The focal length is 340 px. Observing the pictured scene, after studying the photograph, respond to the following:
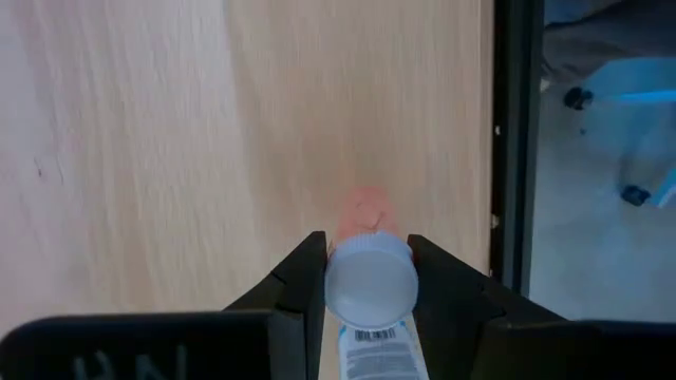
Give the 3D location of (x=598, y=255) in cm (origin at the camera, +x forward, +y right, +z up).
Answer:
(113.6, 86.4, -21.2)

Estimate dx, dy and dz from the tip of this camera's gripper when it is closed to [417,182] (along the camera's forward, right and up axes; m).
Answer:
(0.062, 0.028, 0.025)

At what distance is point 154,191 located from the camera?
0.165 meters

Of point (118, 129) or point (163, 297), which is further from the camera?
point (163, 297)

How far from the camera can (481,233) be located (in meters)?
0.181

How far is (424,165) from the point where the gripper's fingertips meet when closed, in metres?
0.075

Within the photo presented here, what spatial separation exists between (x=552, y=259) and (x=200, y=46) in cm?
127.4

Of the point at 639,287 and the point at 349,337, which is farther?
the point at 639,287

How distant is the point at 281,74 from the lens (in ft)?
0.513

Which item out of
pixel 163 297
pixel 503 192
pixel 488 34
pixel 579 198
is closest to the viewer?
pixel 163 297

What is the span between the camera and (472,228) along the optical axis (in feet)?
0.587

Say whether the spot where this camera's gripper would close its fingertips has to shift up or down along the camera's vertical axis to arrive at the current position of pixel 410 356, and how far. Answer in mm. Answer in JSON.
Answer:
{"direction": "down", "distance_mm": 55}

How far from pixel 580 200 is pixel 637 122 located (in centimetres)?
27.6

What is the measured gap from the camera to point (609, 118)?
3.329 ft

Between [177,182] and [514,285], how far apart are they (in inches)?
8.85

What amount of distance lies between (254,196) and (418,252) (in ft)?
0.323

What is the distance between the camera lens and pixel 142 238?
170 mm

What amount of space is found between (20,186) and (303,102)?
186 millimetres

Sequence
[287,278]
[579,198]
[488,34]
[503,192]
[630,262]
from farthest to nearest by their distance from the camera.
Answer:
[630,262]
[579,198]
[503,192]
[488,34]
[287,278]

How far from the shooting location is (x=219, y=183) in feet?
0.544

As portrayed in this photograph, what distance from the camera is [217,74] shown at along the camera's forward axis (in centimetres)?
15.4

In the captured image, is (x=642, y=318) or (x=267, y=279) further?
(x=642, y=318)

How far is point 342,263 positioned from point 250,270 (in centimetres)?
10.1

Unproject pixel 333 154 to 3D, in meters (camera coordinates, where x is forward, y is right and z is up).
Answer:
(0.166, -0.004, 0.019)

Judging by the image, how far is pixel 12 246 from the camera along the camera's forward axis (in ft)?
0.699

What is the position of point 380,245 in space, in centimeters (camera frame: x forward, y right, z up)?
(9.1, 1.1, -1.4)

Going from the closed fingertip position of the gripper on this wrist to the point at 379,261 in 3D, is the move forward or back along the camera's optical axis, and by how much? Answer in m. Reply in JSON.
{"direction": "back", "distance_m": 0.019}
